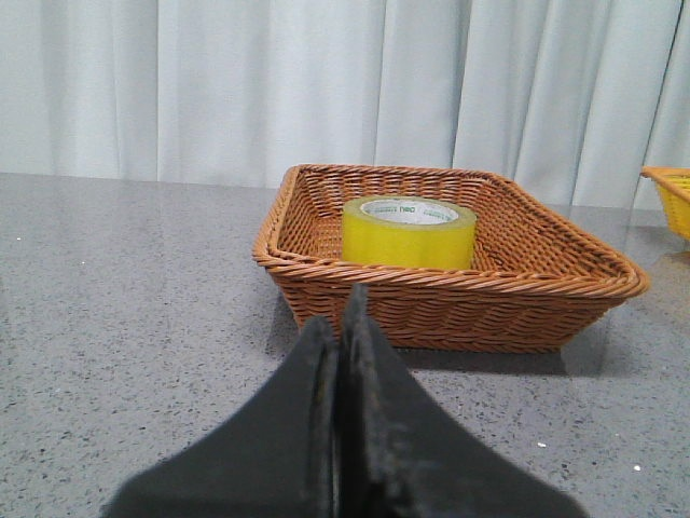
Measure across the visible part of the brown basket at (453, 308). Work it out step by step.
Actual size ≈ 23.7 cm
Opposite edges: (254, 248), (640, 269)
Size in pixels = sqrt((640 - 254)^2 + (269 - 248)^2) = 387 px
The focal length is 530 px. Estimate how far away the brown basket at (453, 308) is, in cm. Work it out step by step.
Distance = focal length * actual size / size in pixels = 530 * 23.7 / 387 = 32.5 cm
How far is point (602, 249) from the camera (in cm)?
36.6
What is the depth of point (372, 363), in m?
0.089
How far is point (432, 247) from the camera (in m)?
0.396
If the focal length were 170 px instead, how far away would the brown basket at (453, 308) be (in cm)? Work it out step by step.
Distance = focal length * actual size / size in pixels = 170 * 23.7 / 387 = 10.4 cm
